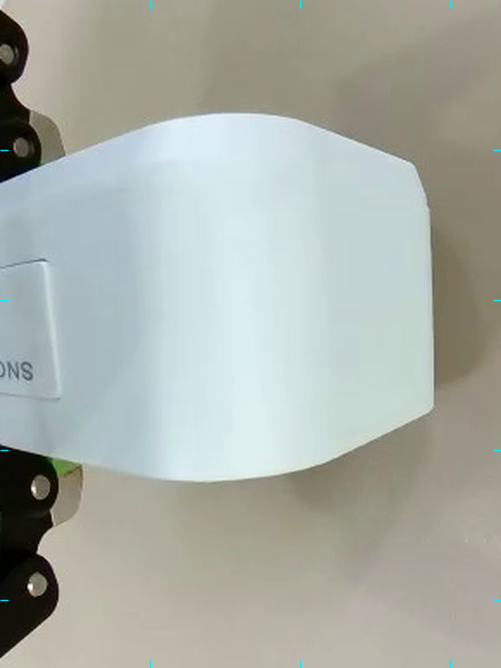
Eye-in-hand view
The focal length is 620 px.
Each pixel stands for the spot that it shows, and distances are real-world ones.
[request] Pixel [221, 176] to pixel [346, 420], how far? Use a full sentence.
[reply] The distance from pixel [221, 176] to pixel [346, 420] is 3 cm.
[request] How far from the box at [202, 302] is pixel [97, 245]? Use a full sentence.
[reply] As the crow flies, pixel [97, 245] to the box at [202, 302] is 2 cm.
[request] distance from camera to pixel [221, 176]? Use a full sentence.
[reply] Along the camera's viewing axis, pixel [221, 176] is 7 cm out.
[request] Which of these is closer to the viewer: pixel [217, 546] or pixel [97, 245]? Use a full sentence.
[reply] When pixel [217, 546] and pixel [97, 245] are compared by distance to the camera, the closer is pixel [97, 245].
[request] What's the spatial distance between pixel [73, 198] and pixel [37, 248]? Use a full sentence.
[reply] The 3D distance between pixel [73, 198] and pixel [37, 248] comes to 1 cm.
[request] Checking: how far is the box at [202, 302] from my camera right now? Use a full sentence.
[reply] The box at [202, 302] has a depth from the camera of 7 cm.
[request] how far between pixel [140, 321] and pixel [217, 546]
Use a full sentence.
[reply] The actual distance between pixel [140, 321] and pixel [217, 546] is close to 11 cm.
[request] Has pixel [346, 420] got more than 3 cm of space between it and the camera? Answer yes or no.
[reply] Yes.
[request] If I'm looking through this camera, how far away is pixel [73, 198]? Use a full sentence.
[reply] The z-distance from the camera to pixel [73, 198] is 8 cm.
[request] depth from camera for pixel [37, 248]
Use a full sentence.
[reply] The distance between the camera and pixel [37, 248] comes out to 9 cm.
